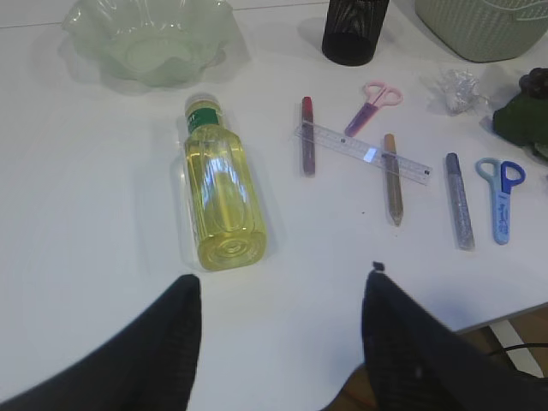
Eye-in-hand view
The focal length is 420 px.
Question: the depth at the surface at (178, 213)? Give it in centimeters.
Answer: It's roughly 42.7 centimeters from the lens.

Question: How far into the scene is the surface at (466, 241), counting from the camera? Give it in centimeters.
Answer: That's 42.3 centimeters.

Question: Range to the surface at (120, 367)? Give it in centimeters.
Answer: About 7.4 centimeters from the camera.

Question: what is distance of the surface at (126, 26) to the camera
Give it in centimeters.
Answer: That's 61.1 centimeters.

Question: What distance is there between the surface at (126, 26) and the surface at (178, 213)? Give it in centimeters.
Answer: Close to 33.7 centimeters.

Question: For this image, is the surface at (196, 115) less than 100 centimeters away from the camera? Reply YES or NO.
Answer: YES

